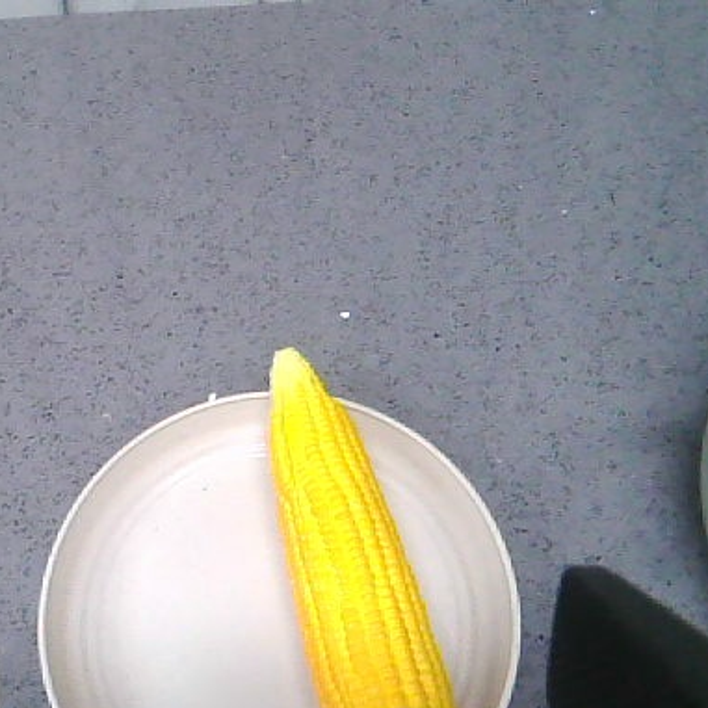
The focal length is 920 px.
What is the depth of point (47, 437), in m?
0.45
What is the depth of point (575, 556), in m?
0.41
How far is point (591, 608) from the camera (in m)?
0.11
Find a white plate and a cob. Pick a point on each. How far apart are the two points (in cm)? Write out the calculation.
White plate: pixel (175, 673), depth ≈ 38.3 cm
Cob: pixel (383, 686), depth ≈ 33.7 cm
Difference across the image ≈ 8.1 cm
Depth difference = 38.3 − 33.7 = 4.6 cm
Total distance = √(difference across the image² + depth difference²) = √(8.1² + 4.6²) = 9.3 cm
